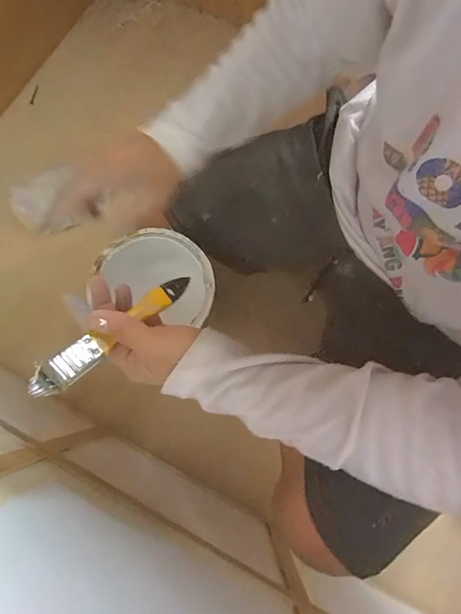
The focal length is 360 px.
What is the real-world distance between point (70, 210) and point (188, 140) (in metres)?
0.392

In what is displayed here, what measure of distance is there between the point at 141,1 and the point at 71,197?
518mm

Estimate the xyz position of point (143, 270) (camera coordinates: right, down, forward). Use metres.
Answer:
(-0.140, -0.057, 0.581)

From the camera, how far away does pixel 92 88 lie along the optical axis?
0.766 metres

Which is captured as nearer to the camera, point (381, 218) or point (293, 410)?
point (293, 410)

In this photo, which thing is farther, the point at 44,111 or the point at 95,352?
the point at 44,111

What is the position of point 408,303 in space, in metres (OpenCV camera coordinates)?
(0.170, -0.003, 0.350)

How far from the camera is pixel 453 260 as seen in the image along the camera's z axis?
29.1cm

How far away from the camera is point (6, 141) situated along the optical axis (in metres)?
0.693

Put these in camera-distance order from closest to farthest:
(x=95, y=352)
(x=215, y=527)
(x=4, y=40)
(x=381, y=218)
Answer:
(x=95, y=352) < (x=381, y=218) < (x=215, y=527) < (x=4, y=40)

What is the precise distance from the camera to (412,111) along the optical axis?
10.10 inches

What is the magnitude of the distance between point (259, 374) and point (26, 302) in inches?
23.19

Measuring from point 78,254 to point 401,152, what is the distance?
0.598 m

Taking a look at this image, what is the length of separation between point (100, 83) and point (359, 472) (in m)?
0.867

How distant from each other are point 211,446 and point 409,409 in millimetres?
449

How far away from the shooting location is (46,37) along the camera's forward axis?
29.57 inches

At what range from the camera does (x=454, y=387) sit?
0.284 metres

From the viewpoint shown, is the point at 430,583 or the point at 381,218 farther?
the point at 430,583

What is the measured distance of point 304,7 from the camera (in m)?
0.324

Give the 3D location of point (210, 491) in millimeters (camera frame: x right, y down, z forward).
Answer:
(-33, 297, 592)

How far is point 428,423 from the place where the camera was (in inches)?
10.18

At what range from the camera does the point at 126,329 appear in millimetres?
263

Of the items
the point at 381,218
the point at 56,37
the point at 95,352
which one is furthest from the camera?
the point at 56,37
